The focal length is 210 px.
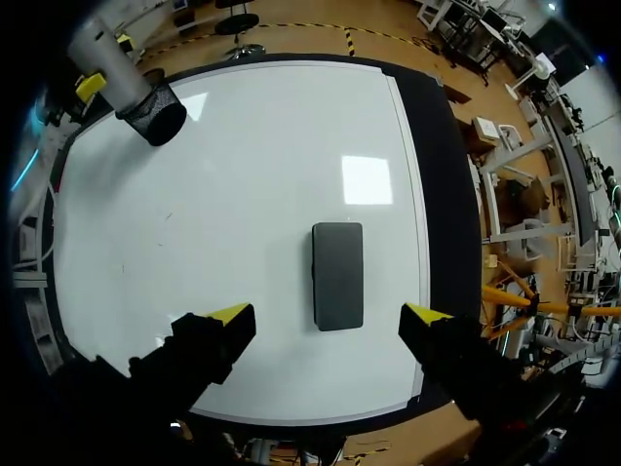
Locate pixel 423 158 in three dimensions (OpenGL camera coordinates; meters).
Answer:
(0.165, 0.111, -0.255)

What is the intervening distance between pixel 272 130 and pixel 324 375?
328mm

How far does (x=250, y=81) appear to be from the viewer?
0.255 m

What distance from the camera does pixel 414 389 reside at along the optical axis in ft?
0.713

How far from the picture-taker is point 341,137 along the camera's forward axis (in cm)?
25.0

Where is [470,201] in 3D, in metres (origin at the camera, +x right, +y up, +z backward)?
(0.256, 0.052, -0.255)

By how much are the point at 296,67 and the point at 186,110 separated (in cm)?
19.5

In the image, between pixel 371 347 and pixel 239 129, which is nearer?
pixel 371 347

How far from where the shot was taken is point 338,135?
0.250m

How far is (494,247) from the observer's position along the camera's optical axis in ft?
3.349

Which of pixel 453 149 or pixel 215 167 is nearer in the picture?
pixel 215 167

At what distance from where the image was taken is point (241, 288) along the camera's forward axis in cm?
22.4

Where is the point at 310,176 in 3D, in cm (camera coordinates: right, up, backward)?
(0.0, 6.8, -24.2)

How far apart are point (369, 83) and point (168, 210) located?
1.197 ft

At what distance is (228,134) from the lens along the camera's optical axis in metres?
0.243

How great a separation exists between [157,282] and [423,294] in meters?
0.360

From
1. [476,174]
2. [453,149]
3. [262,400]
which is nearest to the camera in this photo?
[262,400]

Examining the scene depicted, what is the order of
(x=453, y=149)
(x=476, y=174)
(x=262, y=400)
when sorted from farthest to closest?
(x=476, y=174), (x=453, y=149), (x=262, y=400)

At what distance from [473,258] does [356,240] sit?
219 mm

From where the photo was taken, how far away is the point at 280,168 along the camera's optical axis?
0.792ft

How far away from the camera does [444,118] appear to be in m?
0.270

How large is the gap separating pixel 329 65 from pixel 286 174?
0.744ft

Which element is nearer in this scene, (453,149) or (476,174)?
(453,149)
